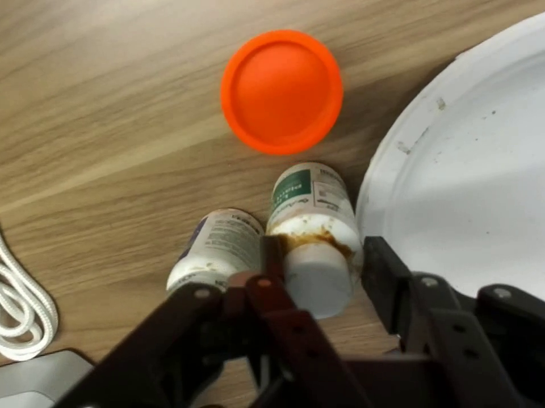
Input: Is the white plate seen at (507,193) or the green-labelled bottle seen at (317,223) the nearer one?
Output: green-labelled bottle
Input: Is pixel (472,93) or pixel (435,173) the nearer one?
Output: pixel (472,93)
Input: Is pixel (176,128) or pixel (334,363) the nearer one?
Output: pixel (334,363)
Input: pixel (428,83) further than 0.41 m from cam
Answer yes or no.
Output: no
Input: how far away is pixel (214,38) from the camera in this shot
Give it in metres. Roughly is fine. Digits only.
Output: 0.22
